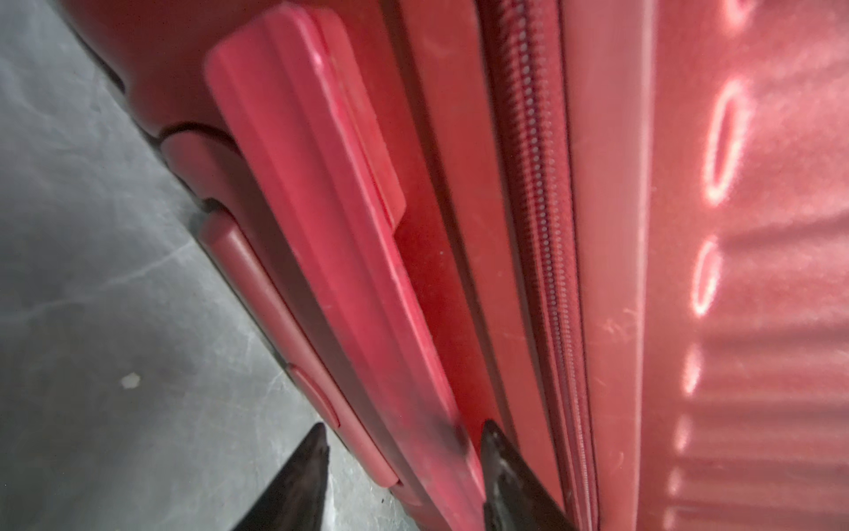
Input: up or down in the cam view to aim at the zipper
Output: Up.
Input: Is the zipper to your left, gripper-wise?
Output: No.
